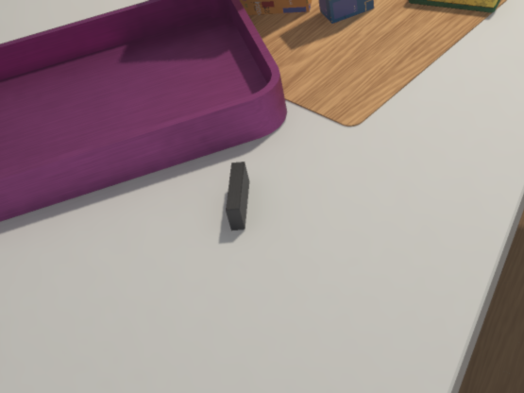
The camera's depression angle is 42 degrees.
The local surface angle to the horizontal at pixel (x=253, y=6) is 90 degrees.
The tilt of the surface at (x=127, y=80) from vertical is 90 degrees.
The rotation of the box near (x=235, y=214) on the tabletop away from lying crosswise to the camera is 87 degrees.
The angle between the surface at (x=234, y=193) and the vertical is 90 degrees.
